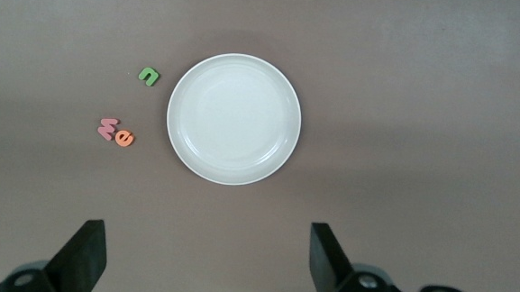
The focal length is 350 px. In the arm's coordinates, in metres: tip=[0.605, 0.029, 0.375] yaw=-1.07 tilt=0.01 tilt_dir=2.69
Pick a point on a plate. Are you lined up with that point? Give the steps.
Plate: at (234, 114)
Going straight down, the gripper lands at: (225, 113)
Gap right in the image ≈ 0.013 m
Gap up in the image ≈ -0.003 m
Image right, in the arm's axes = (cos(yaw), sin(yaw)) = (cos(-1.07), sin(-1.07)) = (0.480, -0.877)
Image up, in the arm's axes = (-sin(yaw), cos(yaw)) = (0.877, 0.480)
Move = gap right × image right + gap up × image up = 0.013 × (0.480, -0.877) + (-0.003) × (0.877, 0.480) = (0.004, -0.013) m
Target = tip + move = (0.605, 0.029) + (0.004, -0.013) = (0.609, 0.016) m
Length of the move = √(0.004² + (-0.013)²) = 0.014 m
Lined up (within 0.02 m)? 0.014 < 0.02, so yes
